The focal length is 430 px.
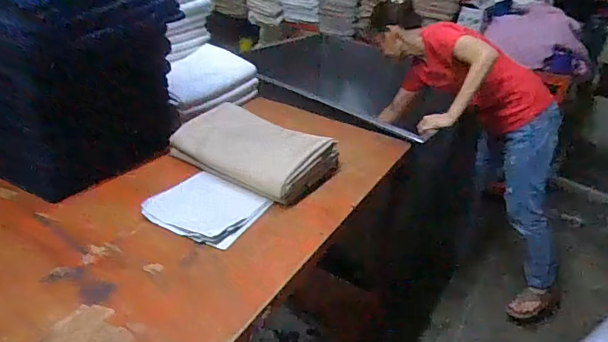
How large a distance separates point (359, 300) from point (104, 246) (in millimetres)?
1006

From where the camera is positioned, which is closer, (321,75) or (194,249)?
(194,249)

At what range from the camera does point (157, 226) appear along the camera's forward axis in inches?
36.32

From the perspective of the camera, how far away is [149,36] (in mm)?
1067

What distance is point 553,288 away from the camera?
1783 mm

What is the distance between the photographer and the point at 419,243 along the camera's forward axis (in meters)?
1.793

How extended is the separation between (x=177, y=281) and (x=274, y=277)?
18.8 centimetres

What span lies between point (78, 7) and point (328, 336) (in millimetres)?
1186

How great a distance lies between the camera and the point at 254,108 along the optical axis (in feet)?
4.843

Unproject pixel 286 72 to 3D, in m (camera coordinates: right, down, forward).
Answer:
(-0.107, -0.604, 2.641)

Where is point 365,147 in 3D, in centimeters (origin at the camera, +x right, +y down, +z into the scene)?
(18.7, -7.1, 131.5)

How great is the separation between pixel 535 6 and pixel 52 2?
7.900 feet

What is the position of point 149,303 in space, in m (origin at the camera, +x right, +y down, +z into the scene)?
(-0.273, 0.233, 0.759)

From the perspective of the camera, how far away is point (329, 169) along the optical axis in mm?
1124

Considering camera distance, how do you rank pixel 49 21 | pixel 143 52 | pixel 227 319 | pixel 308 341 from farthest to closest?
pixel 308 341, pixel 143 52, pixel 49 21, pixel 227 319

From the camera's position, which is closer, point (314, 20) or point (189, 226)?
point (189, 226)

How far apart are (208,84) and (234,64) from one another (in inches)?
7.10

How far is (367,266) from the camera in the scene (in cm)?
166.2

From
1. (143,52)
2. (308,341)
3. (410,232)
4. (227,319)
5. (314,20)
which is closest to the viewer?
(227,319)

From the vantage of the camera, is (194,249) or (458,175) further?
(458,175)

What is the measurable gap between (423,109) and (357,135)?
1.932ft

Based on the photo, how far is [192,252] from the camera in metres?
0.866

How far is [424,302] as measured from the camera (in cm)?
173.4
